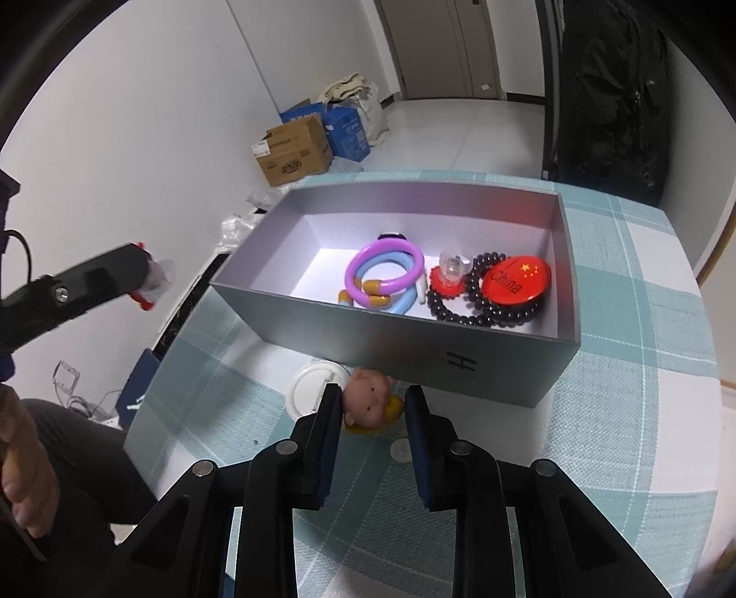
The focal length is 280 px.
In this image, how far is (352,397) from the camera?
114 mm

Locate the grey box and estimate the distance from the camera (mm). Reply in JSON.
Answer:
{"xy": [465, 364], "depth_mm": 109}

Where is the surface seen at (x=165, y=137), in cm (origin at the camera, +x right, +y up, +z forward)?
(-72.2, 62.6, 62.3)

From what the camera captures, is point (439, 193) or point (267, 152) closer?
point (439, 193)

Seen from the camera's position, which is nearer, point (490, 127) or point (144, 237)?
point (144, 237)

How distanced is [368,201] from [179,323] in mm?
972

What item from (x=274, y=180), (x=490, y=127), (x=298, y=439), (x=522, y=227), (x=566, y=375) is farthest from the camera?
(x=490, y=127)

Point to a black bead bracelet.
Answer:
(483,314)

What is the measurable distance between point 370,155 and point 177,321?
3.925 feet

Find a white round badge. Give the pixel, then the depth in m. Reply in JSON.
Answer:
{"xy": [313, 382], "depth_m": 0.162}

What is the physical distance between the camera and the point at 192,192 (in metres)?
0.810

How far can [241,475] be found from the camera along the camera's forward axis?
0.222 feet

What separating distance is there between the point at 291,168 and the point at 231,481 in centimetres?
116.2

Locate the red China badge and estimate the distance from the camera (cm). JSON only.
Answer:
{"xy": [518, 278], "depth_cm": 14.2}

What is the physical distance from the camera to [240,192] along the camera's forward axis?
998 mm

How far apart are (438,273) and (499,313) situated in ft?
0.145

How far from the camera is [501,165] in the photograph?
1.009m

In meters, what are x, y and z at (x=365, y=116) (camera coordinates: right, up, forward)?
(-0.044, 1.048, 1.192)

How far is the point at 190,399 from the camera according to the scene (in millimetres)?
178

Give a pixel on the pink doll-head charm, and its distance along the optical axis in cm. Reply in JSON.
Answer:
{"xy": [370, 405], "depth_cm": 11.1}

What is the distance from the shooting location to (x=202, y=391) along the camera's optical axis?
0.180 meters

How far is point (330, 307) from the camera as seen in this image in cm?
11.1
